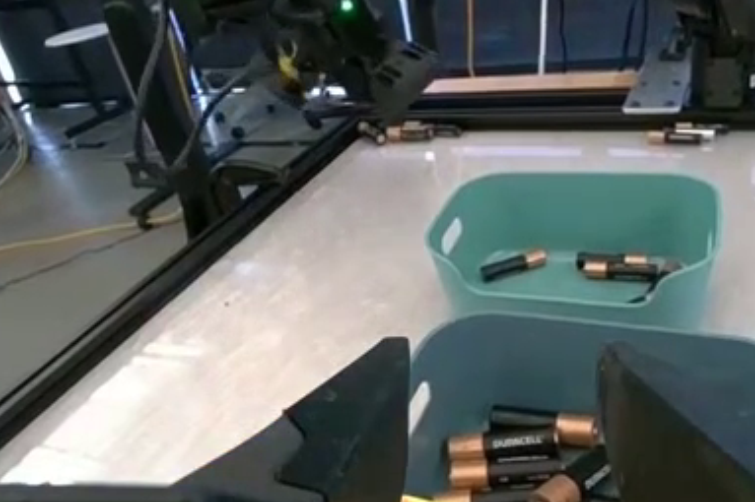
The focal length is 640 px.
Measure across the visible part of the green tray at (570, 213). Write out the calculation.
Actual size ~ 16.2 cm
Edges: (428, 237), (715, 253)
Size in pixels = sqrt((715 - 428)**2 + (253 - 237)**2) = 287 px
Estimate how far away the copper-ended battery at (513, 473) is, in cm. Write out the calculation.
Actual size ~ 4.6 cm
Edges: (450, 475), (556, 473)
Size in pixels = sqrt((556 - 450)**2 + (475 - 473)**2) = 106 px
Depth = focal length * actual size / size in pixels = 640 * 4.6 / 106 = 27.8 cm
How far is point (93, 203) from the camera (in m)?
3.005
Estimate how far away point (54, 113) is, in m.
3.960
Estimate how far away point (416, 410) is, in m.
0.282
